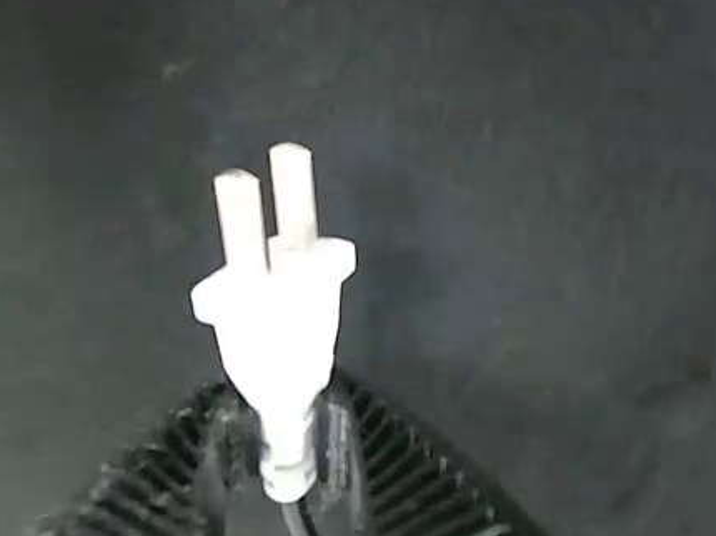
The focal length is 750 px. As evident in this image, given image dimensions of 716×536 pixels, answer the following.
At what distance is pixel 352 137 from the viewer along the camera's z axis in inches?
5.13

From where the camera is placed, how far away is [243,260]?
4.36 inches

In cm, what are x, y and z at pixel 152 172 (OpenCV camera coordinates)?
(-3.9, -1.8, 14.3)

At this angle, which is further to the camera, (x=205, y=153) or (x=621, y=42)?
(x=205, y=153)

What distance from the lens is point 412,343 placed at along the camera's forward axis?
15.0cm

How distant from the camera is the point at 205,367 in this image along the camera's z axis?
16.5 cm

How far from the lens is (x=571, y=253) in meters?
0.133

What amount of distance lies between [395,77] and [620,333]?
6.1cm

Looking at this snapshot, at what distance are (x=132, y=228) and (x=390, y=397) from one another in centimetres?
6.3

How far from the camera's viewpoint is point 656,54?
114 millimetres

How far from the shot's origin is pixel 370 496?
99 millimetres

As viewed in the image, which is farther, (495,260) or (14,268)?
(14,268)

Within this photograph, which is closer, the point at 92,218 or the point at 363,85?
the point at 363,85

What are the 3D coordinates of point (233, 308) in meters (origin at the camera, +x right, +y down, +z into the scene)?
(-0.018, 0.006, 0.111)

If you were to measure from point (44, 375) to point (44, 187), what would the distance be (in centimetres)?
5.1

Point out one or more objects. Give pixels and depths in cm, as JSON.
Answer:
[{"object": "white two-prong plug", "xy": [272, 303], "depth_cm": 11.1}]

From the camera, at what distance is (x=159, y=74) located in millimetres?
132

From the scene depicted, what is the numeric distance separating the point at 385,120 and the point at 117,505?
0.240ft
